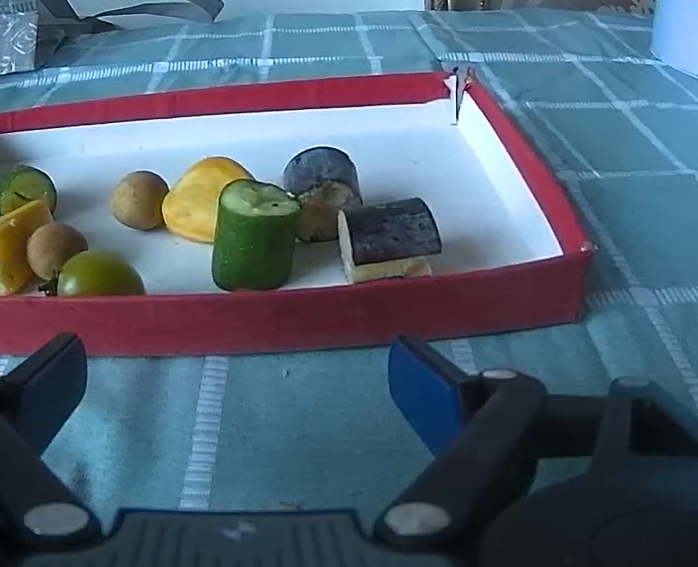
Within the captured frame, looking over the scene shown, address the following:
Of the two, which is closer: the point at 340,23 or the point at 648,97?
the point at 648,97

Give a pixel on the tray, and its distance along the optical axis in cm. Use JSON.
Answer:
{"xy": [259, 320], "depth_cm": 20.9}

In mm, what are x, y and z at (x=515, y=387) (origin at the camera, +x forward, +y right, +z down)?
(95, 27, 17)

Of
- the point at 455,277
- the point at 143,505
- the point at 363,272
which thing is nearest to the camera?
the point at 143,505

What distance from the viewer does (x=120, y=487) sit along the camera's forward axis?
0.178m

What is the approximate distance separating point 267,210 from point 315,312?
55mm

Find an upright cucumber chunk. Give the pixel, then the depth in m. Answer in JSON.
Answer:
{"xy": [255, 237], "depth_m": 0.241}

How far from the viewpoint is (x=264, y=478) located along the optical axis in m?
0.185

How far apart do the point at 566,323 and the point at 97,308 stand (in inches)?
7.03

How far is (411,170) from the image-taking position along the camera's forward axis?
1.092 ft

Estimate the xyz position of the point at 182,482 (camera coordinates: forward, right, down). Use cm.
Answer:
(18.2, -5.0, 6.4)

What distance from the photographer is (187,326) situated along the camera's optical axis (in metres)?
0.208

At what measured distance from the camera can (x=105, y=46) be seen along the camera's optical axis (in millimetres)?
549

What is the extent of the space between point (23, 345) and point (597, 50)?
0.529 metres

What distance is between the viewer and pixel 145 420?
0.200 metres

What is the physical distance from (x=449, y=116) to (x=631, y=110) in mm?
159

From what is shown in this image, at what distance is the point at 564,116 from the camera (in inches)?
15.83

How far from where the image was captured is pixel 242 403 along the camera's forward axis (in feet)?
0.687

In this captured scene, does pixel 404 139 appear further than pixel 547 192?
Yes
